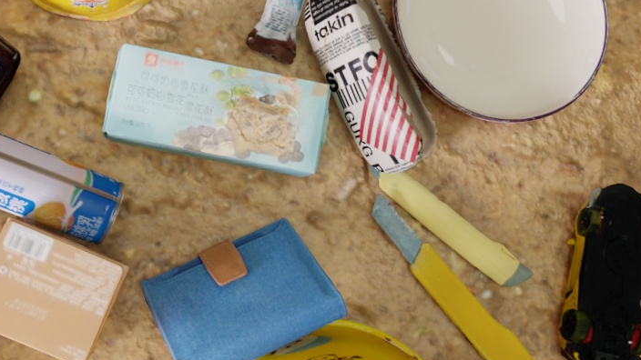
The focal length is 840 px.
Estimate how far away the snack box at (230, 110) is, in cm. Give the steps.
Edges: (108, 90), (325, 133)
Actual span across the view ≈ 17.9 cm
Span in pixels = √((325 − 108)² + (133 − 90)²) = 221 px
Depth = focal length × actual span ÷ span in pixels = 840 × 17.9 ÷ 221 = 68.0 cm
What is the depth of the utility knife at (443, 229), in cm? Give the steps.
Edges: (372, 168), (525, 281)
Actual span across the view ≈ 15.9 cm
Span in pixels = √((525 − 372)² + (281 − 168)²) = 190 px
Depth = focal length × actual span ÷ span in pixels = 840 × 15.9 ÷ 190 = 70.3 cm
